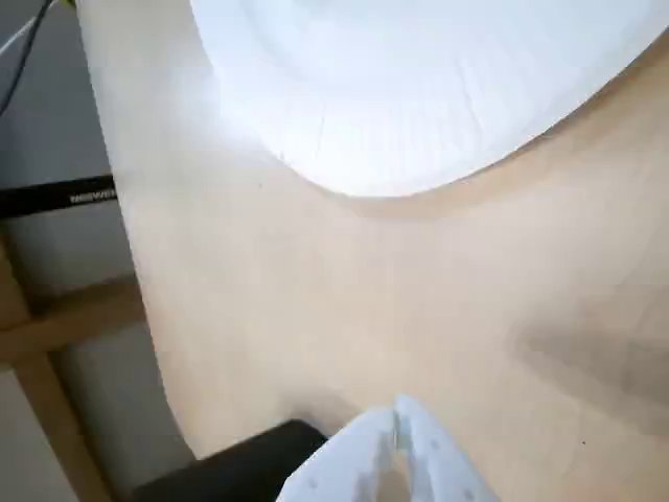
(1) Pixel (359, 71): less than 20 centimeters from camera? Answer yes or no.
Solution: yes
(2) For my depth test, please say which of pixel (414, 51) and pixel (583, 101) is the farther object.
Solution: pixel (414, 51)
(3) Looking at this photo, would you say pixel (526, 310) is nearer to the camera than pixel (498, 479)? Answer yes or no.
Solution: yes
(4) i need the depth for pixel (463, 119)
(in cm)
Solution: 8.1 centimeters
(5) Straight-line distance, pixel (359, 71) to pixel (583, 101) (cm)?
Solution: 5.4 centimeters
